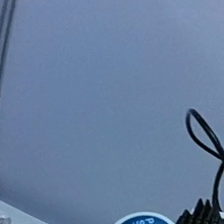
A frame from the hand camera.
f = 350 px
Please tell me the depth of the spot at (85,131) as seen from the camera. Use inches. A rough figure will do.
33 in
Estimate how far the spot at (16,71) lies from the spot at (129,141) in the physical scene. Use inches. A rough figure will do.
14 in
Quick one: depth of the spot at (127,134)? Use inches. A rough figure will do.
31 in
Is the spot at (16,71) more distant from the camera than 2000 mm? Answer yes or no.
no
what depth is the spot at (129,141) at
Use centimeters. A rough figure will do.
79 cm
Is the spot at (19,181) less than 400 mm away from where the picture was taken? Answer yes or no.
no
